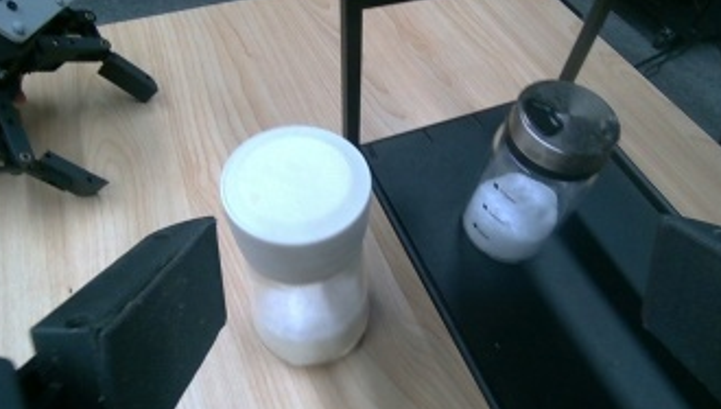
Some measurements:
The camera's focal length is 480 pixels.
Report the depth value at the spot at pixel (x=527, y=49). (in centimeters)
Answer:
roughly 46.6 cm
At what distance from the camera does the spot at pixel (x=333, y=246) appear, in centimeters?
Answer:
roughly 17.4 cm
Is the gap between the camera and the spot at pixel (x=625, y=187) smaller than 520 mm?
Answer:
yes
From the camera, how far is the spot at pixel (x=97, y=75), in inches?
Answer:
roughly 16.3 in
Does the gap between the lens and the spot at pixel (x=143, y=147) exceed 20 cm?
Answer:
yes
